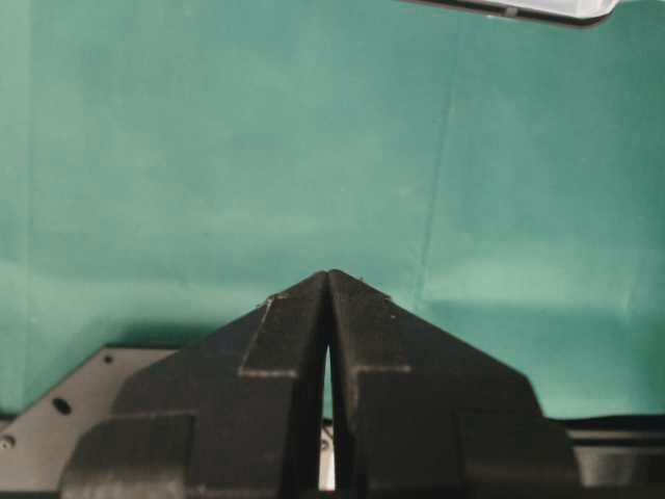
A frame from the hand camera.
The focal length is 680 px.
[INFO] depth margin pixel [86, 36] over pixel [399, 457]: 266 mm
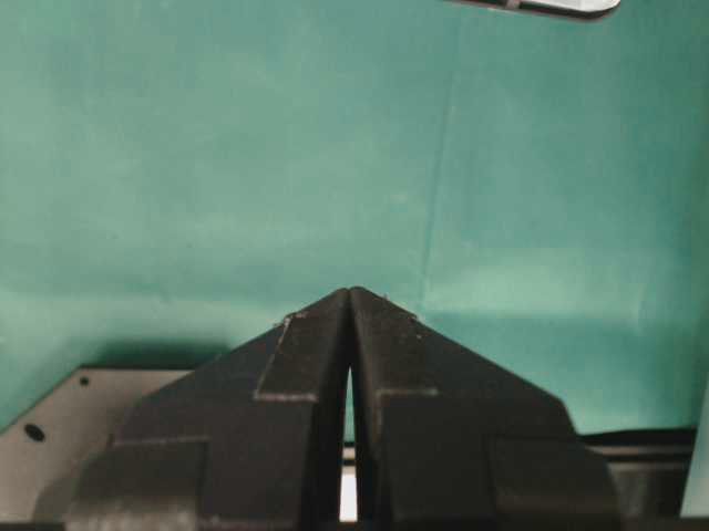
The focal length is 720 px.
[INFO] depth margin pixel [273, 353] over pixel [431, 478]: 32 mm
